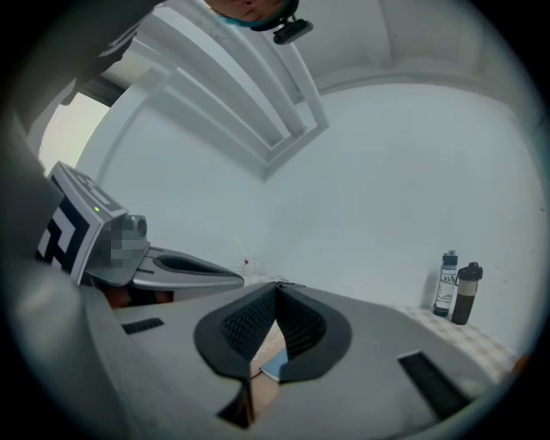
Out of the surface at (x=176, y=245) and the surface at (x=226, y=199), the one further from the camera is the surface at (x=226, y=199).
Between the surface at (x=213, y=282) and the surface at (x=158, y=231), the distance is 61.7 cm.
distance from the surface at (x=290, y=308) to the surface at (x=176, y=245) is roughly 68.3 cm
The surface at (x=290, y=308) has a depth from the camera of 8.0 cm.
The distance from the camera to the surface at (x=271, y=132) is 101.1 cm.
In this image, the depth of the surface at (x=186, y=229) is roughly 58.6 cm.
